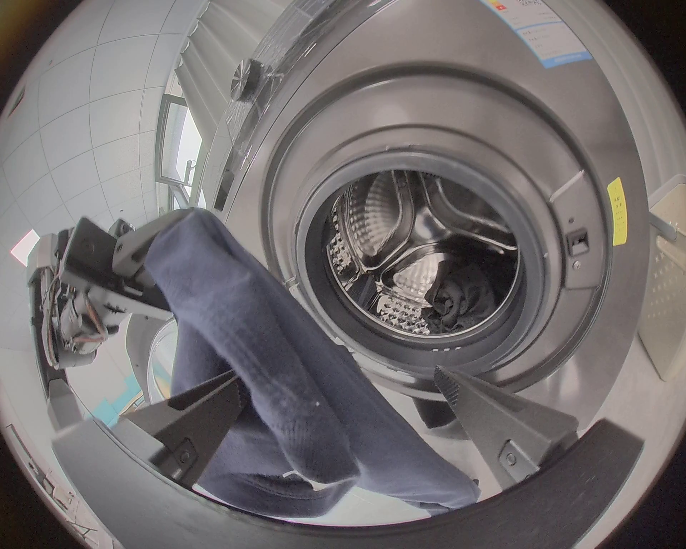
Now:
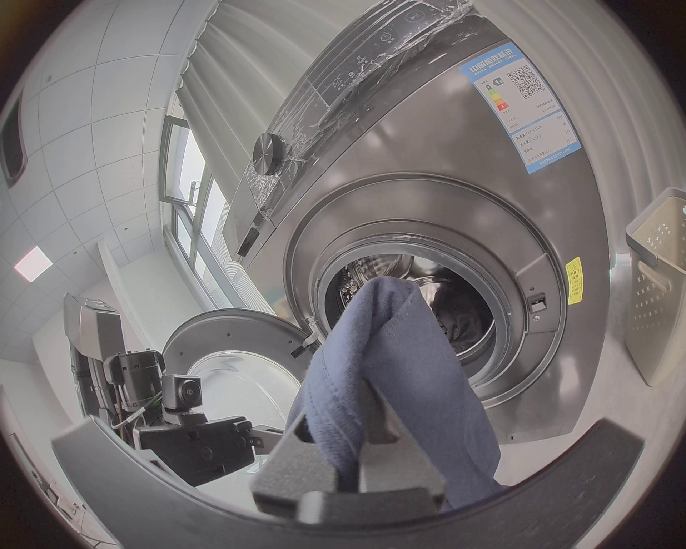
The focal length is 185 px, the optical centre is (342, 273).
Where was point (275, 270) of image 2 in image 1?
[251, 220]
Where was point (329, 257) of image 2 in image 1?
[309, 191]
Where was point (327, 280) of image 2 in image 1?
[307, 222]
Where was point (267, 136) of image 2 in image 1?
[247, 61]
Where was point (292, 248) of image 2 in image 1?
[268, 187]
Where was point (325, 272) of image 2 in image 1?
[305, 209]
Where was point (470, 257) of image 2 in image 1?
[492, 170]
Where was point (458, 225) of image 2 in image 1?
[472, 127]
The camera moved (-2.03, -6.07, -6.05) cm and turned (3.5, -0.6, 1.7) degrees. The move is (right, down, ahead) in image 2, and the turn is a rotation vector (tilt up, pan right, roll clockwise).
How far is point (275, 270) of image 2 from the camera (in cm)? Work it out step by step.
Match in image 1: (251, 220)
Lens distortion: too large to triangulate
Estimated depth ~ 35.5 cm
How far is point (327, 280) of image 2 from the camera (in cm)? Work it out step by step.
Match in image 1: (307, 222)
Lens distortion: small
Corrected for the turn = (307, 222) rotated by (-3.5, 0.6, -1.7) degrees = (308, 235)
Parallax in y = 235 - 280 = -45 px
Pixels from centre = 235 - 273 = -38 px
Depth = (focal length * move down - pixels from centre * move ahead) / parallax = (185 * (-6.07) - (-38) * (-6.05)) / (-45) = (-1122.95 - 229.9) / (-45) = -1352.85 / (-45) = 30.1 cm
